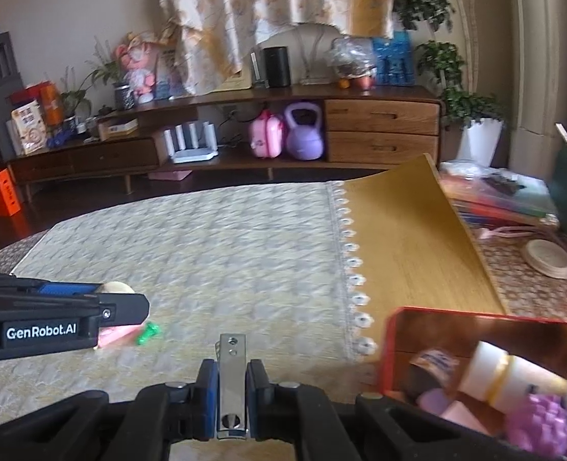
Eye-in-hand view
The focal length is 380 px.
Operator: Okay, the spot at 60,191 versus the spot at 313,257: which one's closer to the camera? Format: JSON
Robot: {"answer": "spot at 313,257"}
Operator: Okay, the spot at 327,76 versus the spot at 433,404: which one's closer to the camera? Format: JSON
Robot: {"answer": "spot at 433,404"}
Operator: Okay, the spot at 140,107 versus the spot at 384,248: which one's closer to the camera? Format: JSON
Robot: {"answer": "spot at 384,248"}
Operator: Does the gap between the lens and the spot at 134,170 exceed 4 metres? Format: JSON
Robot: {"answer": false}
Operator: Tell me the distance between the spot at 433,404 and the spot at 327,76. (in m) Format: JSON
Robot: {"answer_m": 1.85}
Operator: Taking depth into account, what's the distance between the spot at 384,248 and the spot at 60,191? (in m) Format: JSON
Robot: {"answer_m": 2.35}
